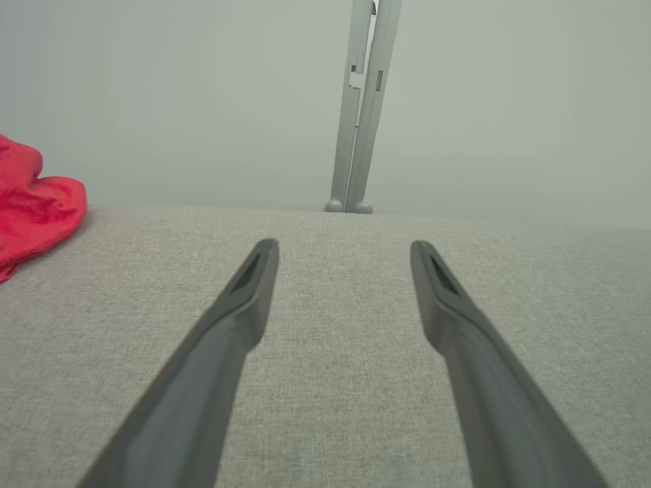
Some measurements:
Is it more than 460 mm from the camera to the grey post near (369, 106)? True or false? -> True.
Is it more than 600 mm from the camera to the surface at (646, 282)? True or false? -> False.
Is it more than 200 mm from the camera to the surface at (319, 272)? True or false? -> True.
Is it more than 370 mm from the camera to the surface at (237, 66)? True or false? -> True.
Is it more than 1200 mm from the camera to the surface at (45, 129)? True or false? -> False.
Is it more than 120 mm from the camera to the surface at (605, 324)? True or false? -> True.
